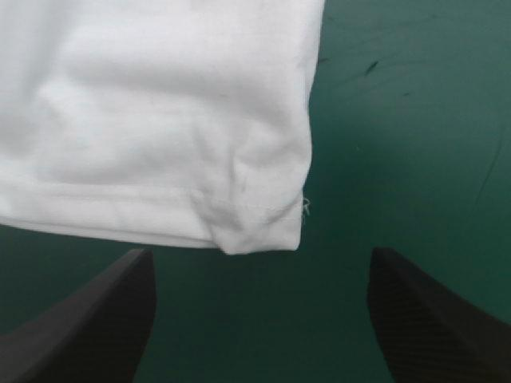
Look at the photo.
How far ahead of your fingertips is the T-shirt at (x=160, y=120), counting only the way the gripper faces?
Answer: 0.053 m
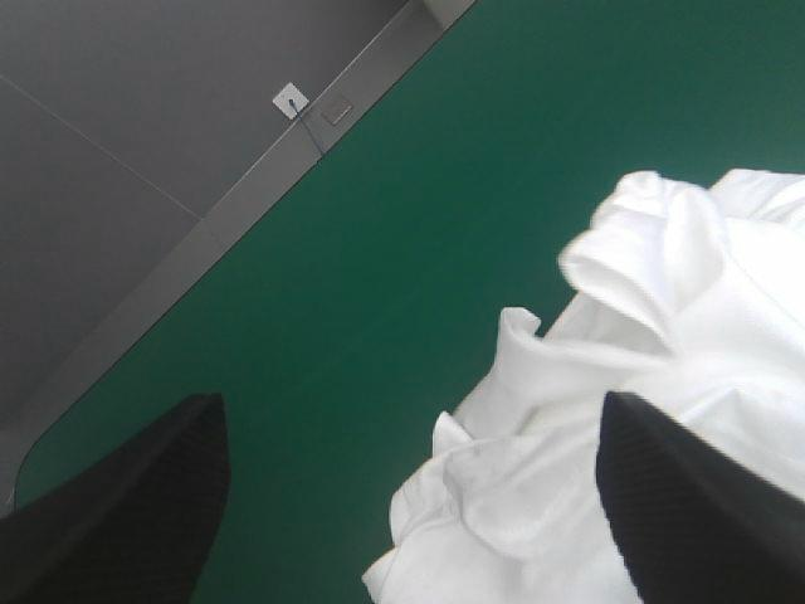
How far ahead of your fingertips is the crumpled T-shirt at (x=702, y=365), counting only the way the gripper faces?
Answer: 0.119 m
